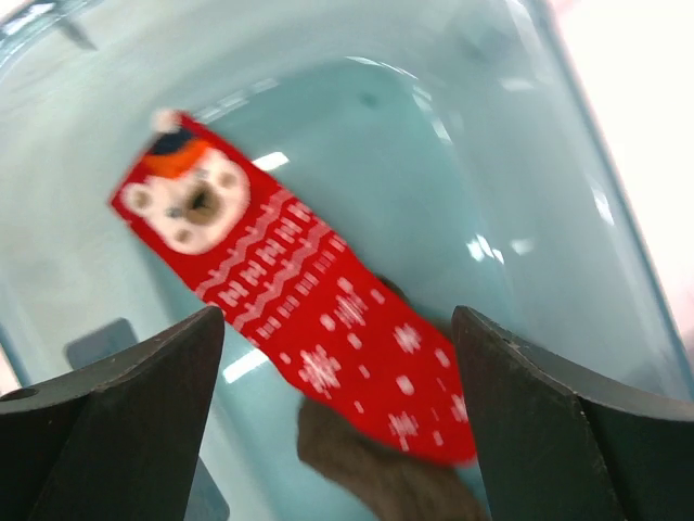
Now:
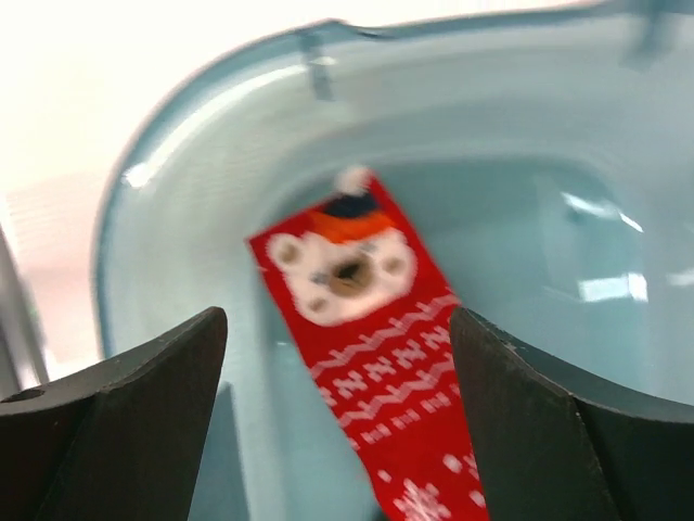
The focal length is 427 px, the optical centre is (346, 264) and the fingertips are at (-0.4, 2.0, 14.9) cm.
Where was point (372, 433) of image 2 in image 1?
[265, 327]
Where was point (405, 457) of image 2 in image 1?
[295, 337]
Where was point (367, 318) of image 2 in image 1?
[229, 236]
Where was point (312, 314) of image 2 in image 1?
[181, 245]
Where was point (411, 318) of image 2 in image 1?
[263, 222]
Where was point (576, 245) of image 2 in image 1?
[379, 122]
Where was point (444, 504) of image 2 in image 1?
[332, 356]
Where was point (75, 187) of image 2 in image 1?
out of view
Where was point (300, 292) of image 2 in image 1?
[163, 229]
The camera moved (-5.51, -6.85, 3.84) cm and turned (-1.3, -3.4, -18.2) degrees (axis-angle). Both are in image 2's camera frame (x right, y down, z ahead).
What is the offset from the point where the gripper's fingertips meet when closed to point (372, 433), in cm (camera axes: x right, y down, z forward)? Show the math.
In image 1: (265, 327)
Lens distortion: small
Corrected for the turn = (265, 327) rotated by (1.3, 3.4, 18.2) degrees = (277, 293)
Shift in y = 293 - 433 = -140 px
Pixels from centre = 293 - 264 = 29 px
Depth = (focal length * move down - pixels from centre * move ahead) / shift = (427 * (-6.85) - 29 * 3.84) / (-140) = (-2924.95 - 111.36) / (-140) = -3036.31 / (-140) = 21.7 cm
Right of the camera = (x - centre x) * depth / focal length = (372 - 346) * 21.7 / 427 = 1.3 cm
Down from the camera = (y - centre y) * depth / focal length = (433 - 264) * 21.7 / 427 = 8.6 cm
Offset = (right, down, depth) - fingertips = (1.3, 8.6, 21.7) - (-0.4, 2.0, 14.9) = (1.7, 6.6, 6.8) cm
Between the fingers? no
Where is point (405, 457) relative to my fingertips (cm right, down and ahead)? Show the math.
In image 1: (295, 337)
Lens distortion: small
Corrected for the turn = (295, 337) rotated by (1.3, 3.4, 18.2) degrees = (302, 311)
Shift in y = 311 - 457 = -146 px
Pixels from centre = 311 - 264 = 47 px
Depth = (focal length * move down - pixels from centre * move ahead) / shift = (427 * (-6.85) - 47 * 3.84) / (-146) = (-2924.95 - 180.48) / (-146) = -3105.43 / (-146) = 21.3 cm
Right of the camera = (x - centre x) * depth / focal length = (405 - 346) * 21.3 / 427 = 2.9 cm
Down from the camera = (y - centre y) * depth / focal length = (457 - 264) * 21.3 / 427 = 9.6 cm
Offset = (right, down, depth) - fingertips = (2.9, 9.6, 21.3) - (-0.4, 2.0, 14.9) = (3.3, 7.6, 6.4) cm
Between the fingers? no
